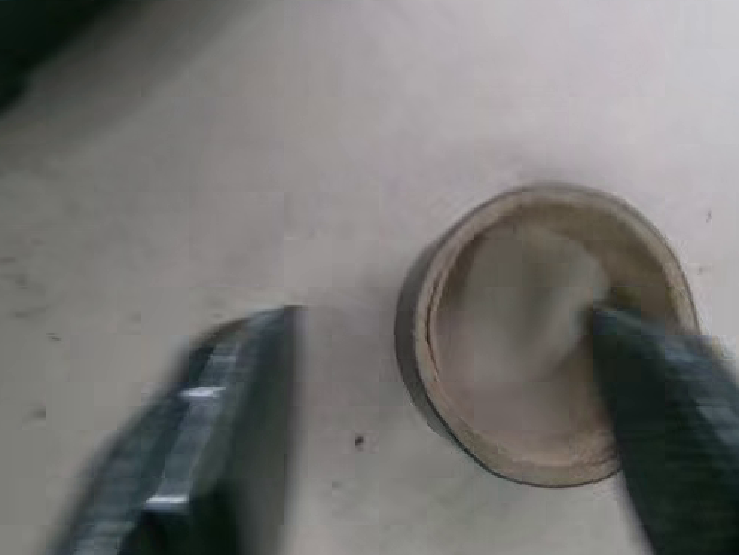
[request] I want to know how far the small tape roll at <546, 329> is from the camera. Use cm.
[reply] 11.3
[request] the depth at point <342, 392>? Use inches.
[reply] 4.3
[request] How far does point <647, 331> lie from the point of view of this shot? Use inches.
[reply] 3.3
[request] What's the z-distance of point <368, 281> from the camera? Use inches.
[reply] 4.4
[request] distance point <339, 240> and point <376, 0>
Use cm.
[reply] 5.0
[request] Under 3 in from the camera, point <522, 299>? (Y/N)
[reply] N
